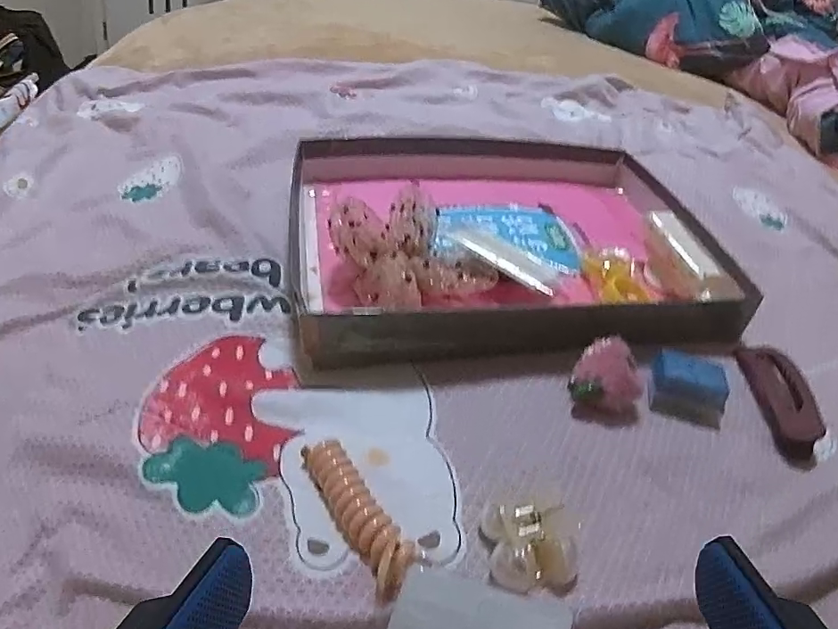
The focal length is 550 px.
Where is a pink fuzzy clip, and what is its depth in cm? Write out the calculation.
Location: (606, 380)
Opposite edges: (599, 410), (621, 338)
Span in pixels = √((621 - 599)² + (410 - 338)²) = 75 px
Physical span ≈ 3.9 cm
Depth = focal length × physical span / span in pixels = 550 × 3.9 / 75 = 28.6 cm
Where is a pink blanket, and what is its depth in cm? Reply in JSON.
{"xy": [22, 457], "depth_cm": 20.8}
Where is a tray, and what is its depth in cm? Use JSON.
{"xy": [602, 195], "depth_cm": 47.4}
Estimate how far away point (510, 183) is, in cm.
46.1
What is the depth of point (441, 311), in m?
0.27
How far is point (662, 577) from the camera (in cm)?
22.4
